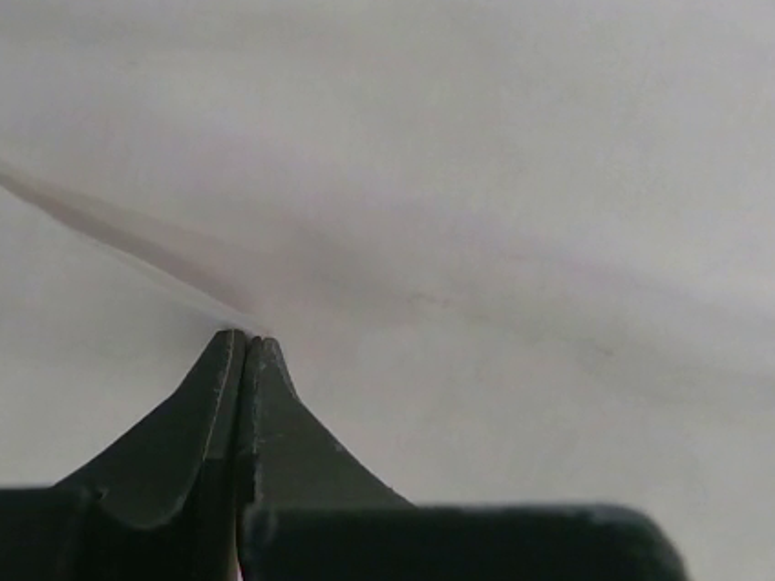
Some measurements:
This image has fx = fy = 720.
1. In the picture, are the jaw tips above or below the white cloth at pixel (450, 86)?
Below.
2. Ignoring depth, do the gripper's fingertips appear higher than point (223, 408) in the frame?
Yes.
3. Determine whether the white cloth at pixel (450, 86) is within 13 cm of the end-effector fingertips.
Yes.
